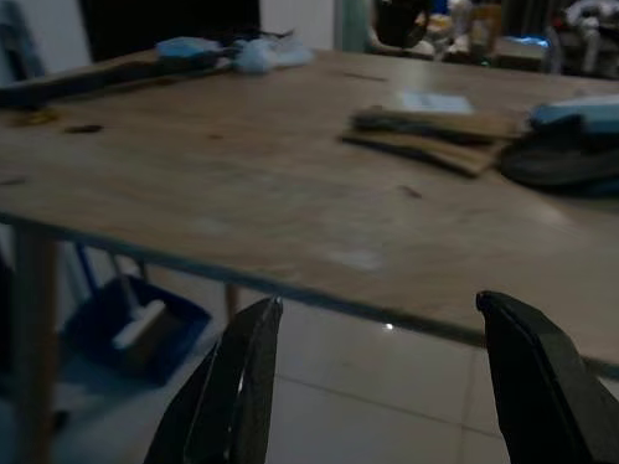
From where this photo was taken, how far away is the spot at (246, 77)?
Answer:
724 mm
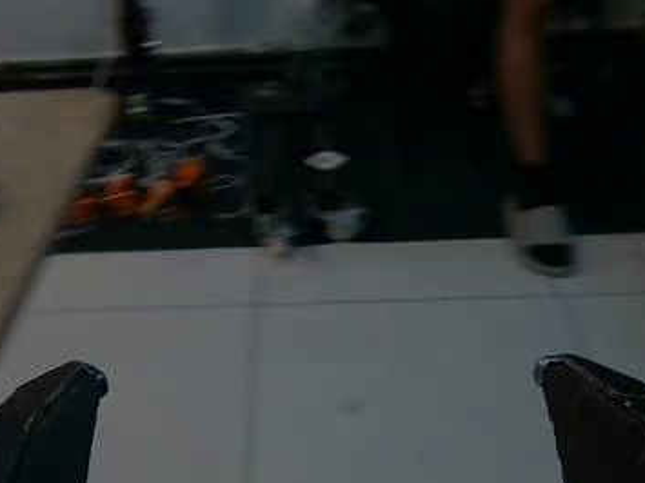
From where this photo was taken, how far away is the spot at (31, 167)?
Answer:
383 mm
